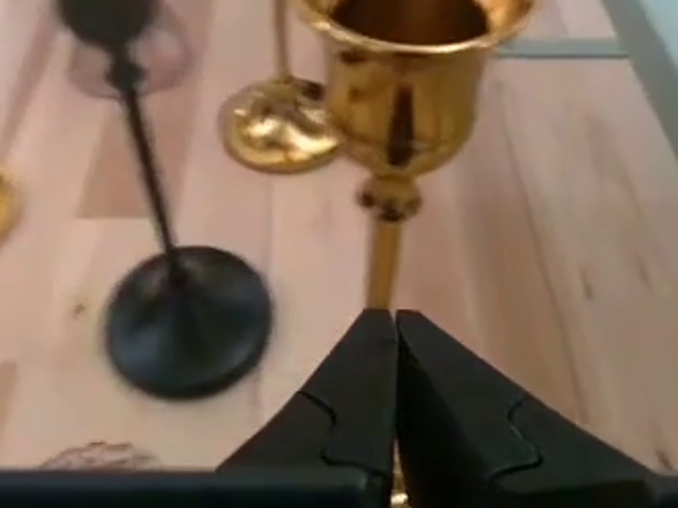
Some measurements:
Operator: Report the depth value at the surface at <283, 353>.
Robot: Roughly 268 millimeters
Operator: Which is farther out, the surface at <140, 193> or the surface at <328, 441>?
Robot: The surface at <140, 193>
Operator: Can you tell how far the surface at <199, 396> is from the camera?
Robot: Roughly 256 millimeters
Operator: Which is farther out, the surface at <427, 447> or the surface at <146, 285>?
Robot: The surface at <146, 285>
